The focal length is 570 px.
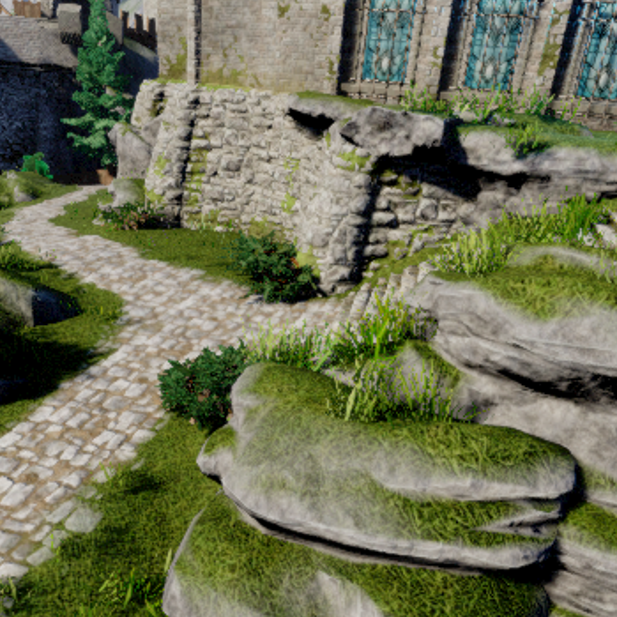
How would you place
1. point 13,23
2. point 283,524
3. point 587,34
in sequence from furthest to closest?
point 13,23
point 587,34
point 283,524

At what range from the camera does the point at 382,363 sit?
21.0ft

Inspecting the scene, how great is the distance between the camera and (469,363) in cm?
602

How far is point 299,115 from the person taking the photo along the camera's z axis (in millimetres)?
16974

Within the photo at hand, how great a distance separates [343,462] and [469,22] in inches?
612

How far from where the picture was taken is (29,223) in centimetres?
2146

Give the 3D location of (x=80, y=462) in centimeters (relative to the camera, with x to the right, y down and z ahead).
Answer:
(-328, 223, 786)

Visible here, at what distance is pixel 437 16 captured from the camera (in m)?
16.6

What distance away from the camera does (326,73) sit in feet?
58.7

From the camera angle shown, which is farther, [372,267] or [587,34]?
[587,34]

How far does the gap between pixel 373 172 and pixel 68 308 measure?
7.46m

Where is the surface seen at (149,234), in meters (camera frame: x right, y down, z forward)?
(-5.01, -2.23, 18.01)

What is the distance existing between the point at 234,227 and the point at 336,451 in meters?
15.1

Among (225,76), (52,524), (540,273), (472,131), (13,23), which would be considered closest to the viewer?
(540,273)

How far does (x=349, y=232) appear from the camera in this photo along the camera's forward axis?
13592 mm

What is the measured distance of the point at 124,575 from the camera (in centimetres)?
638

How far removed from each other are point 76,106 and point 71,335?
33470 millimetres

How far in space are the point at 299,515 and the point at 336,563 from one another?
27.9 inches

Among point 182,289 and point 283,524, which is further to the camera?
point 182,289

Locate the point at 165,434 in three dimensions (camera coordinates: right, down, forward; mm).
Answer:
(-2228, 1979, 8569)

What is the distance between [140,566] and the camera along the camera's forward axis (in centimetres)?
653

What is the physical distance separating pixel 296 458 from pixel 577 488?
2789 mm
